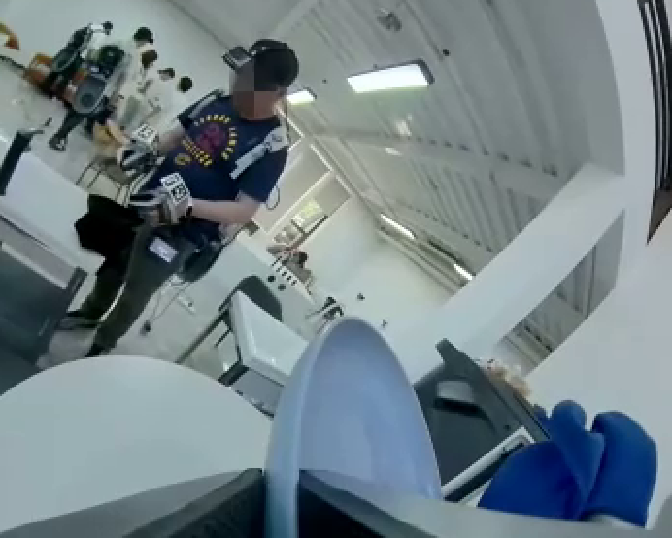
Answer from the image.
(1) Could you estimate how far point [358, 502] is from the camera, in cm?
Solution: Around 6.8 cm.
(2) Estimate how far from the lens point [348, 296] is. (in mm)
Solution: Depth: 5295 mm.
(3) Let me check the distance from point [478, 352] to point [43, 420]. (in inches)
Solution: It comes to 61.1 in.
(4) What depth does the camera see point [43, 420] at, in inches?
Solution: Depth: 5.9 in.
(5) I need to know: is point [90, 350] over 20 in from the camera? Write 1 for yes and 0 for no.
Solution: 1
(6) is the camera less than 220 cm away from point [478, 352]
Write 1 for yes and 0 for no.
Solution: 1
